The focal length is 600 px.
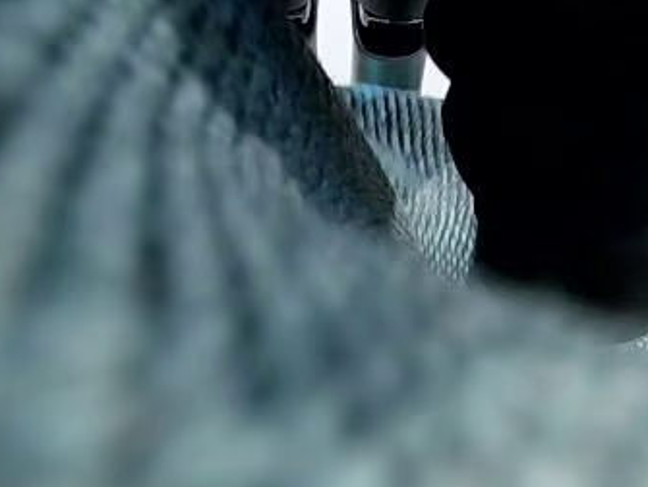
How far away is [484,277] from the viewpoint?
0.267ft

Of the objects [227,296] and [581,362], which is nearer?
[227,296]

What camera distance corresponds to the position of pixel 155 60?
74 millimetres

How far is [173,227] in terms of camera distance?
0.068 m

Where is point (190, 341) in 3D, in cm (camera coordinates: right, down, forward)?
(-1.4, 1.0, 6.3)

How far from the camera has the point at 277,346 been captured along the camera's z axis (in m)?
0.068

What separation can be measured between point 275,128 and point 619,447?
0.065 m

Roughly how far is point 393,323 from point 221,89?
1.48 inches

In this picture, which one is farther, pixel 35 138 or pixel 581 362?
pixel 581 362

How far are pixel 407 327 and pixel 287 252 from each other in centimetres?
1.9

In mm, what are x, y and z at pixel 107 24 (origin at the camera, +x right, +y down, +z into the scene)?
(-24, -24, 71)

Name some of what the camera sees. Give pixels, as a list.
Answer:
- blue cushion [82,474]

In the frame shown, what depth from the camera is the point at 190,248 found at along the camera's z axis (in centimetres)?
6.8

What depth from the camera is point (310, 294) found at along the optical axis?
2.93 inches

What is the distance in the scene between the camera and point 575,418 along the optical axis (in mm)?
80

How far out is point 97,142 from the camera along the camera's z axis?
0.066m
